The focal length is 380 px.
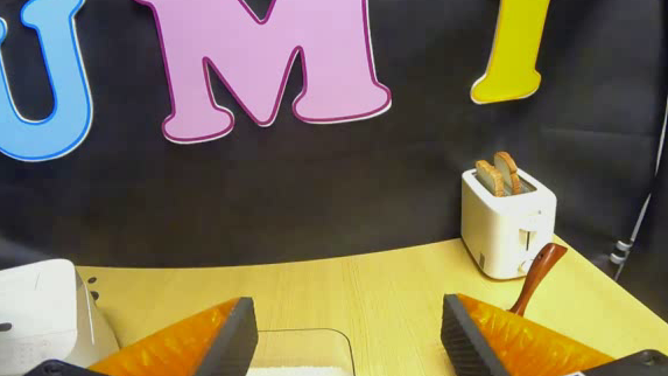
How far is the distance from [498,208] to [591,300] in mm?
249

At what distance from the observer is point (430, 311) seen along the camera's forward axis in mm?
576

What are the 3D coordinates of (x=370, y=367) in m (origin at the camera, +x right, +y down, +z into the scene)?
(0.049, 0.289, 0.477)

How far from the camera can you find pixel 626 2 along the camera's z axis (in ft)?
1.607

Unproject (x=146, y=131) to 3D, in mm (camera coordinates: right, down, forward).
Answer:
(-300, -94, 543)

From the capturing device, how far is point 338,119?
22.53 inches

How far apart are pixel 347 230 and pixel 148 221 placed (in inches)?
15.09

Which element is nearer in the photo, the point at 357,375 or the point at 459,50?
the point at 357,375

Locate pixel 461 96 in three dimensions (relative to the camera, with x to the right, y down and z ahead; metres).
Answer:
(0.217, -0.172, 0.598)

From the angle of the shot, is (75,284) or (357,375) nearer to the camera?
(75,284)

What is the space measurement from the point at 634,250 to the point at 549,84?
49.1 centimetres

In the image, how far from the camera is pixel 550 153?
68.8cm

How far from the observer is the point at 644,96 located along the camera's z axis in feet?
1.822

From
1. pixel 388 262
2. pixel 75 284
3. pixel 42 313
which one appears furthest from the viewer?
pixel 388 262

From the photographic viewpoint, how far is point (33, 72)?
44.4 cm

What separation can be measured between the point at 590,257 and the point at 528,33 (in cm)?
61.6

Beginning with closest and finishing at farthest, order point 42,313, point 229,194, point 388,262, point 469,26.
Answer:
point 42,313, point 469,26, point 229,194, point 388,262

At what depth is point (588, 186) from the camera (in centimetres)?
68.6

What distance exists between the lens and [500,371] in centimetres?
9.0

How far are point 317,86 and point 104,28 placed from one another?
13.69 inches

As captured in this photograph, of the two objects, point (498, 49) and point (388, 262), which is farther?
point (388, 262)

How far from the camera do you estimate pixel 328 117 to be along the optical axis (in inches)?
22.30

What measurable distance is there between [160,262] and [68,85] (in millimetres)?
441
